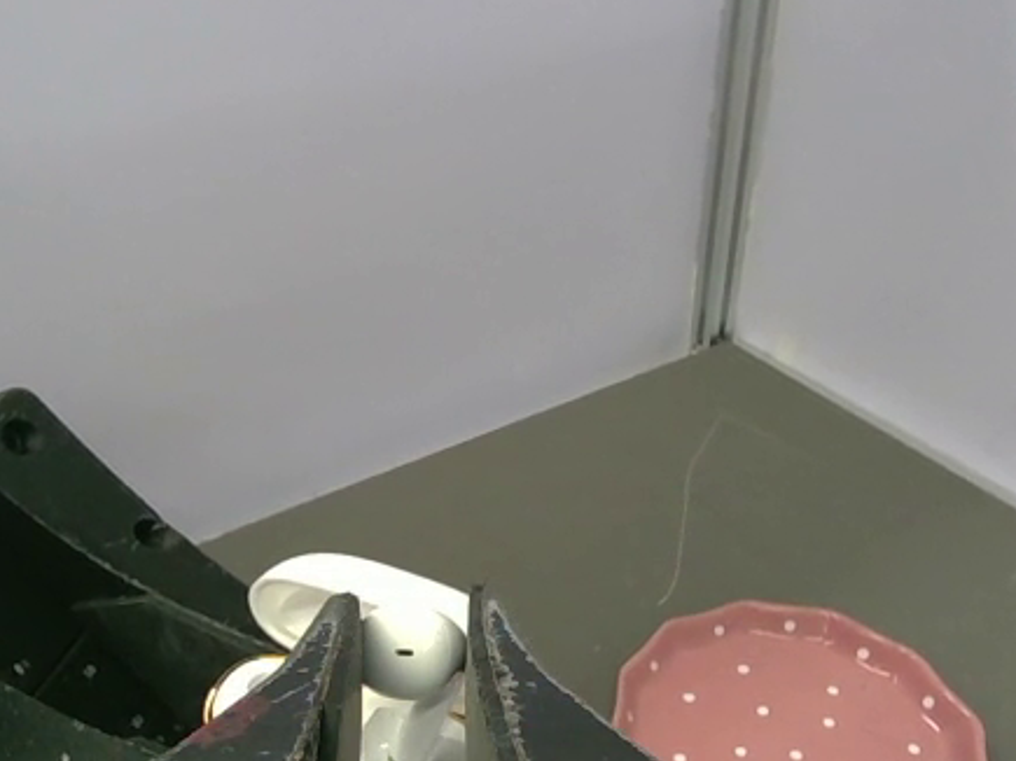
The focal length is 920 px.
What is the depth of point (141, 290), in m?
0.615
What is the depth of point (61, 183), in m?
0.558
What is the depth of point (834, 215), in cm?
74.6
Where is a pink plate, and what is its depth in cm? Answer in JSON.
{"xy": [767, 701], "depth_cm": 52.6}
